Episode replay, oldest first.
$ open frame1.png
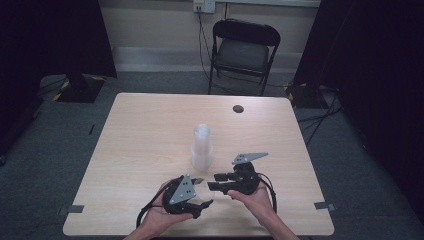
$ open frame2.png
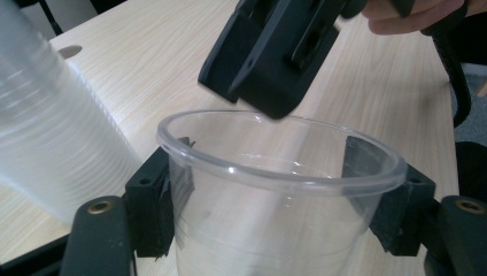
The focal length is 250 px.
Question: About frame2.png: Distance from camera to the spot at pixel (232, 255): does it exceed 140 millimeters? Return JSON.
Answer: {"answer": false}

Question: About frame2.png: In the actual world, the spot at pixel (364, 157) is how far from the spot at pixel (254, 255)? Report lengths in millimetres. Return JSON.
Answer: {"answer_mm": 57}

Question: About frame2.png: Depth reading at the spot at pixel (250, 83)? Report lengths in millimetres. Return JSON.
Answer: {"answer_mm": 86}

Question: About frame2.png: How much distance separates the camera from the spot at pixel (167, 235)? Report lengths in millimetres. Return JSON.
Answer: {"answer_mm": 76}

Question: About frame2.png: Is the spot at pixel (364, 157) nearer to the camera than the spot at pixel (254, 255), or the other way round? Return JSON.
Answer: {"answer": "spot at pixel (254, 255)"}

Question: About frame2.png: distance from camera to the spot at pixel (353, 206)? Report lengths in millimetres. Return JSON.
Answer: {"answer_mm": 62}

